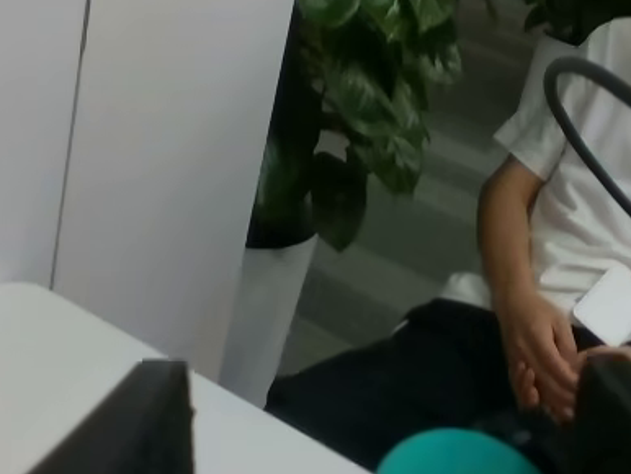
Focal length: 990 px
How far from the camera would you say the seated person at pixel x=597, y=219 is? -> 116 centimeters
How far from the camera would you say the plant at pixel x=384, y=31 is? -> 126 centimeters
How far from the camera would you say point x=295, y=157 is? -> 143 centimeters
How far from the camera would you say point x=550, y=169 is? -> 124 centimeters
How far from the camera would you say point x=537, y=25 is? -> 302 centimeters
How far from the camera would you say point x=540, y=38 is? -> 298 centimeters
